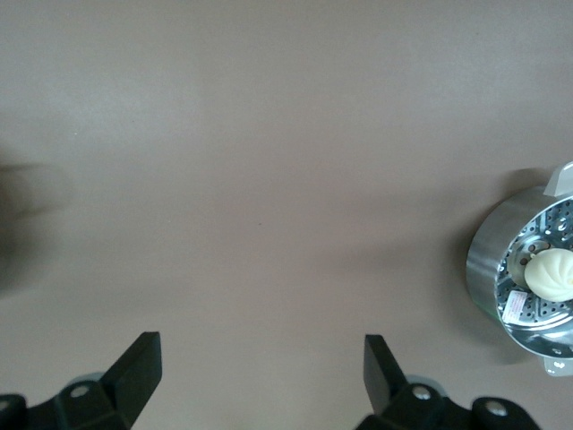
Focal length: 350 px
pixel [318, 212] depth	0.501 meters.
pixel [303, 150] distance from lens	0.480 meters.
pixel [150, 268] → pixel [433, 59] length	0.493 meters.
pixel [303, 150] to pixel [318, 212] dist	0.090 meters.
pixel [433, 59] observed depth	0.460 meters.
